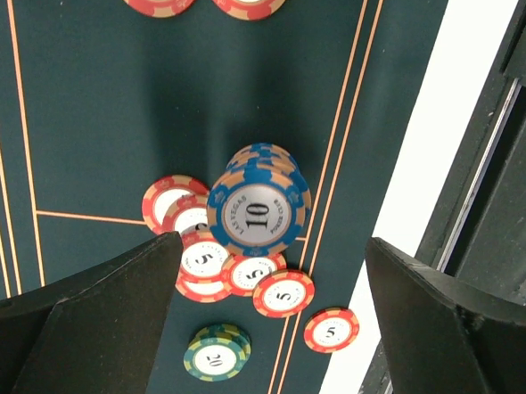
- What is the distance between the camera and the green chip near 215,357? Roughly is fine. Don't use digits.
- nine inches
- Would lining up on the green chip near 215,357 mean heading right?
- no
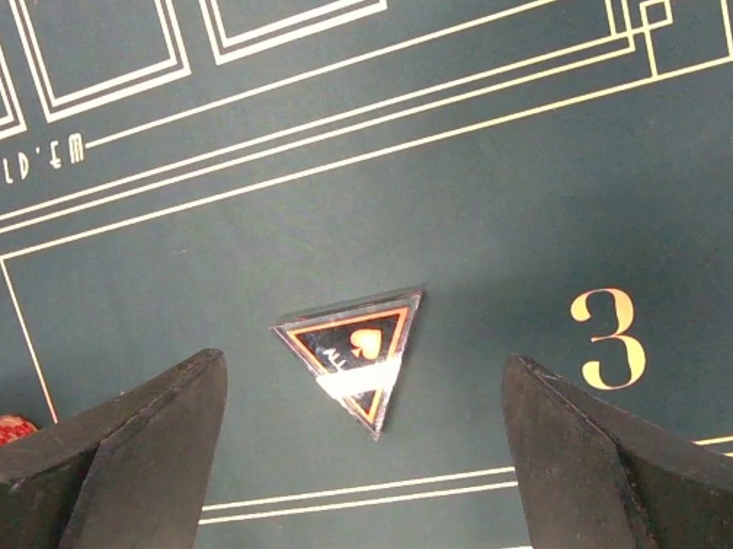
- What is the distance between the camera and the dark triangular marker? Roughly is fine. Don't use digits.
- ten inches
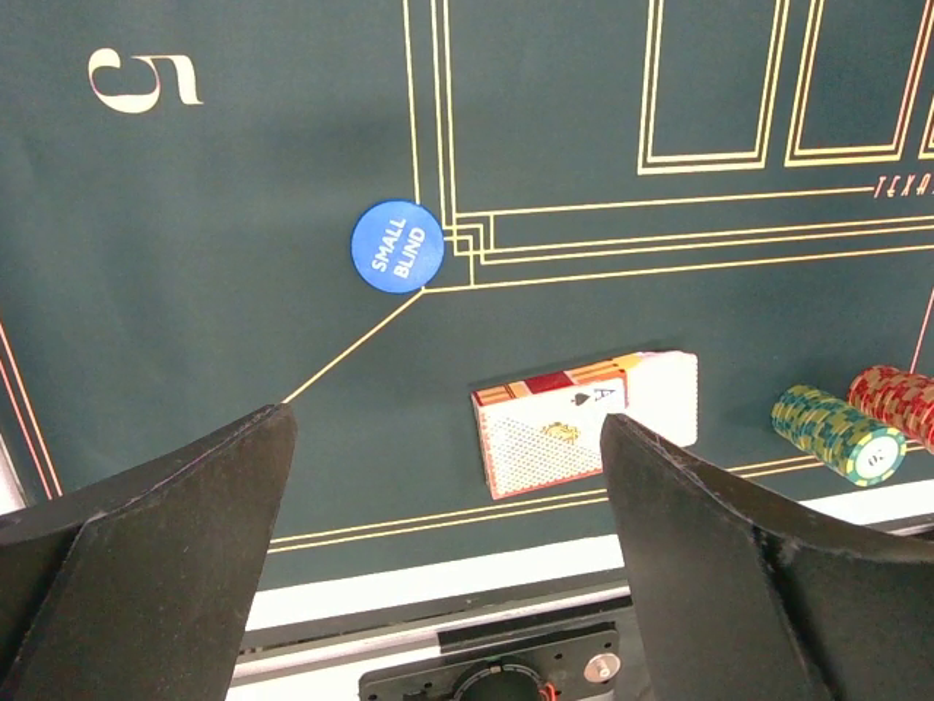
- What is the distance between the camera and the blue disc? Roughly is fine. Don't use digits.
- twelve inches
